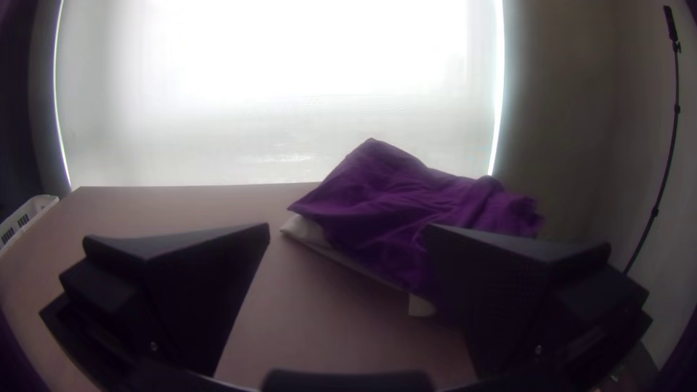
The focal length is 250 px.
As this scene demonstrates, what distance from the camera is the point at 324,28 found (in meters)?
0.593

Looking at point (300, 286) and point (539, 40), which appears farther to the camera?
point (539, 40)

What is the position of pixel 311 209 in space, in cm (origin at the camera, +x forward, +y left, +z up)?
(33.7, 5.2, -5.9)

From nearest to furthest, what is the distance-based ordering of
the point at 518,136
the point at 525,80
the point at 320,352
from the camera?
the point at 320,352 < the point at 525,80 < the point at 518,136

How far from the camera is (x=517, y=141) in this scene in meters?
0.693

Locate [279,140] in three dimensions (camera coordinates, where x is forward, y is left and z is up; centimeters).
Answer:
(67.8, 19.4, 7.3)

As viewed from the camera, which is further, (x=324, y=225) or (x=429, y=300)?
(x=324, y=225)

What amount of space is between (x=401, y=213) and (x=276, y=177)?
1.682 feet

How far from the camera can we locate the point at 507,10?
567 mm

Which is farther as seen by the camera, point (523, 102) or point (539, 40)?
point (523, 102)

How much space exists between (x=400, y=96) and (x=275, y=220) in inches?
18.50

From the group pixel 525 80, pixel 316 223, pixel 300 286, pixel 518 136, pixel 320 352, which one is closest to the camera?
pixel 320 352

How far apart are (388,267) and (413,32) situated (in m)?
0.624

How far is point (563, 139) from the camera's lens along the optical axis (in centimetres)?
50.9

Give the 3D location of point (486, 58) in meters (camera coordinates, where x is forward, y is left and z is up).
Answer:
(0.648, -0.432, 0.341)

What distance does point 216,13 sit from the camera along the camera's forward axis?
1.766 ft

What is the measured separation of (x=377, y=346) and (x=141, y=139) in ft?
2.902

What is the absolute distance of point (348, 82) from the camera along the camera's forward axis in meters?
0.647

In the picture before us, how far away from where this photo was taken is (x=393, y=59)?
0.636 metres

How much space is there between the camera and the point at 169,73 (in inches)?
22.59

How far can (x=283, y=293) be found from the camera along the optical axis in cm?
27.1

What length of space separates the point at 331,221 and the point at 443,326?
0.183 m

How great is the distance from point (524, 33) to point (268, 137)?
33.42 inches
